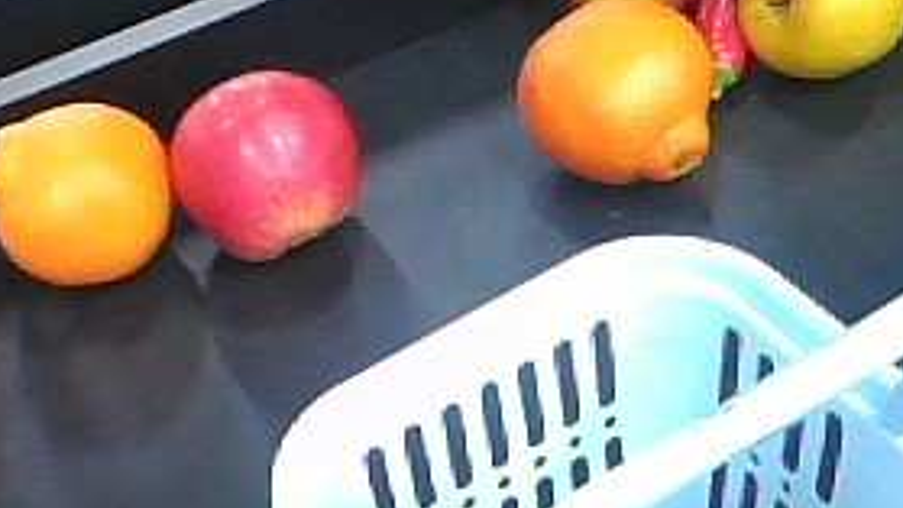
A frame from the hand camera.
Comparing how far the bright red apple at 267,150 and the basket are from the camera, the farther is the bright red apple.
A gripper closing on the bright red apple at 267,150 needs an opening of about 9.3 centimetres.
